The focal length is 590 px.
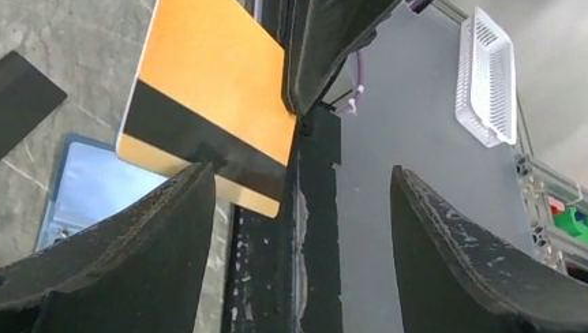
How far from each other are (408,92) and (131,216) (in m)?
0.739

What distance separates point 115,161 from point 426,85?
20.66 inches

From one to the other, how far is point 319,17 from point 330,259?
1.346 ft

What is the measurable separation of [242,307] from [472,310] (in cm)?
45.0

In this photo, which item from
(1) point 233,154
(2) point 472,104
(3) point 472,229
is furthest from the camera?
(2) point 472,104

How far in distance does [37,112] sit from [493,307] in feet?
1.476

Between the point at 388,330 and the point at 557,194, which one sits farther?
the point at 557,194

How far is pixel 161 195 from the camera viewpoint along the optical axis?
120 mm

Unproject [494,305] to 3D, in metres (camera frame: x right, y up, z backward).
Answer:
(0.022, -0.015, -0.066)

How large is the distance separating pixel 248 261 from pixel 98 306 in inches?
17.87

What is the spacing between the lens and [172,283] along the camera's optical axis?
11.4 centimetres

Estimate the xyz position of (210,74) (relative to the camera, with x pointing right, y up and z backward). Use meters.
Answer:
(-0.022, 0.024, -0.155)

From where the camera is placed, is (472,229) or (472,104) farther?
(472,104)

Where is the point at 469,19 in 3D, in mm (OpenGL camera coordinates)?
(311, 258, -1002)

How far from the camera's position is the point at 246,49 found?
0.170 m

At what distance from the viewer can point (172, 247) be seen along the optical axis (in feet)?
0.371

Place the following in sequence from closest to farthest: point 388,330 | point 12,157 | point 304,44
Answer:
1. point 304,44
2. point 12,157
3. point 388,330

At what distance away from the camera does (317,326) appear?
0.539m

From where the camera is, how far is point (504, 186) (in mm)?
871

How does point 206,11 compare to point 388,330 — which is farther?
point 388,330

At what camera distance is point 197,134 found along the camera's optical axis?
0.153 metres

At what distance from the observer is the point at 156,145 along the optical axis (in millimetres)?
139

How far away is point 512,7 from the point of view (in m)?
1.250
